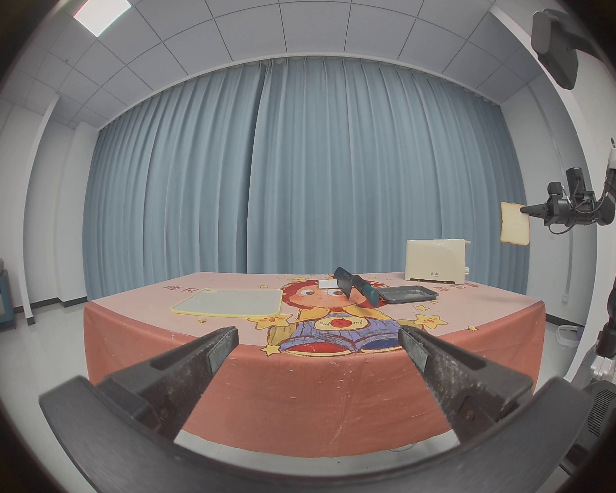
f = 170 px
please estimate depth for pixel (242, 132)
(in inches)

50.0in from the camera.

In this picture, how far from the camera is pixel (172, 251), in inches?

Looks like 53.5in.

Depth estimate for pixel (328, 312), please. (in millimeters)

I'd say 353mm.

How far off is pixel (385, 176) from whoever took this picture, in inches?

The camera is 49.0in from pixel (385, 176).

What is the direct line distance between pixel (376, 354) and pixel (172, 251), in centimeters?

177.9cm

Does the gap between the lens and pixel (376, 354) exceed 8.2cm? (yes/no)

yes

